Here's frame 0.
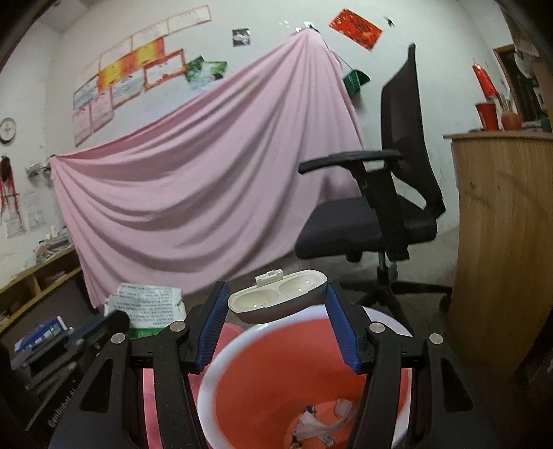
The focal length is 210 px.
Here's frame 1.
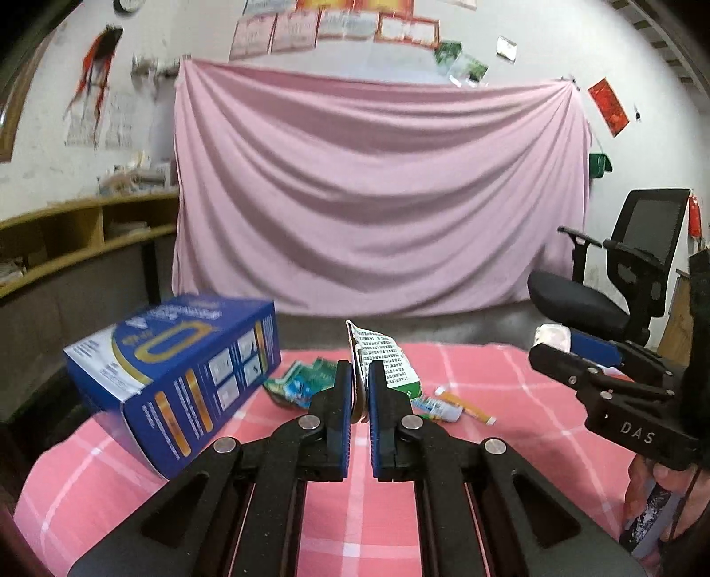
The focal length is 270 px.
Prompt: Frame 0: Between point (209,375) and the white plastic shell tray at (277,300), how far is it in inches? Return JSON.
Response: {"value_in": 8.8}

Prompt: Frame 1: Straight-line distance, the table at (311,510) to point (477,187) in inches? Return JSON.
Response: {"value_in": 42.9}

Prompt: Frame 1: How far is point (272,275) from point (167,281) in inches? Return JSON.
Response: {"value_in": 23.8}

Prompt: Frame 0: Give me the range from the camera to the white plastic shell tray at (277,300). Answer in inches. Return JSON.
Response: {"value_in": 4.1}

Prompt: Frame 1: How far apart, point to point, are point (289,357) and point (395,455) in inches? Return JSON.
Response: {"value_in": 10.4}

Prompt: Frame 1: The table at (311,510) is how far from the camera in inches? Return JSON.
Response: {"value_in": 5.0}

